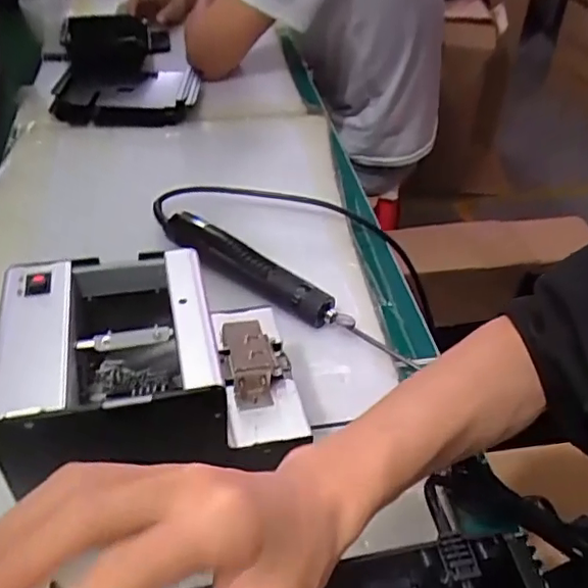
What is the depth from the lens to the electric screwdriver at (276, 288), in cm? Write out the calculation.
Edge pixels: (168, 217), (418, 369)
Actual span across the line of sight: about 27.9 cm
Span in the image = sqrt((418 - 168)^2 + (369 - 217)^2) = 293 px
Focal length: about 580 px
Distance from the camera = focal length * actual span / span in the image = 580 * 27.9 / 293 = 55.2 cm
